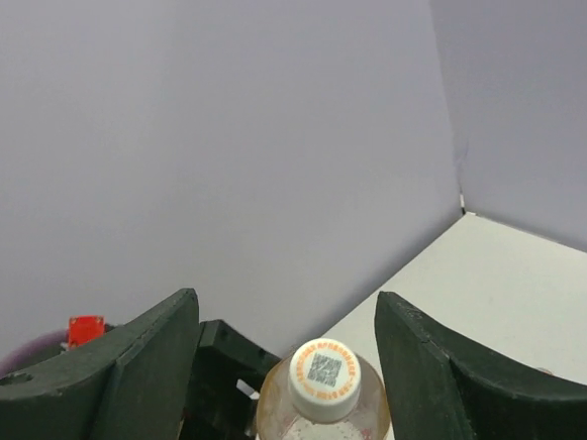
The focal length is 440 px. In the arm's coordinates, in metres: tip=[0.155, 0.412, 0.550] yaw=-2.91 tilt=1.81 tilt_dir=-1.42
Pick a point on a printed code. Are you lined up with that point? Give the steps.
Printed code: at (324, 368)
Going straight down, the gripper lands at: (328, 384)
Gap right in the picture: about -0.001 m
Gap up in the picture: about 0.006 m
Picture right, in the arm's axes = (cos(yaw), sin(yaw)) = (cos(-2.91), sin(-2.91)) = (-0.973, -0.230)
Picture up, in the arm's axes = (-sin(yaw), cos(yaw)) = (0.230, -0.973)
Move = gap right * picture right + gap up * picture up = -0.001 * (-0.973, -0.230) + 0.006 * (0.230, -0.973) = (0.002, -0.006) m
New position = tip + move = (0.155, 0.412) + (0.002, -0.006) = (0.157, 0.406) m
Distance to move = sqrt(0.002^2 + (-0.006)^2) = 0.006 m
Lined up (within 0.02 m)? 0.006 < 0.02, so yes
